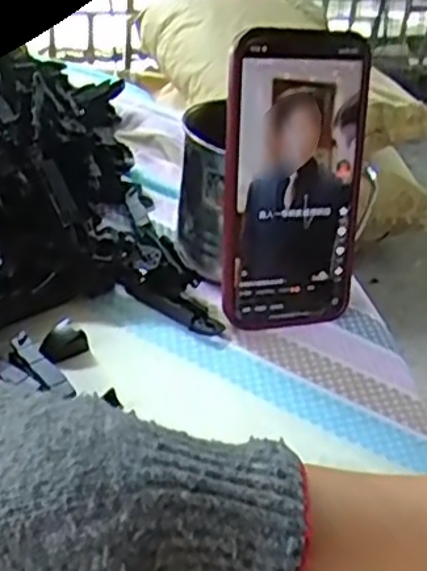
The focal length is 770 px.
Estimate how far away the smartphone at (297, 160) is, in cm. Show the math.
Opposite edges: (302, 28), (283, 326)
Real size across the view ≈ 16.0 cm
Apparent size = √((302 - 283)² + (326 - 28)²) = 299 px
Distance = focal length · real size / apparent size = 770 · 16.0 / 299 = 41.2 cm
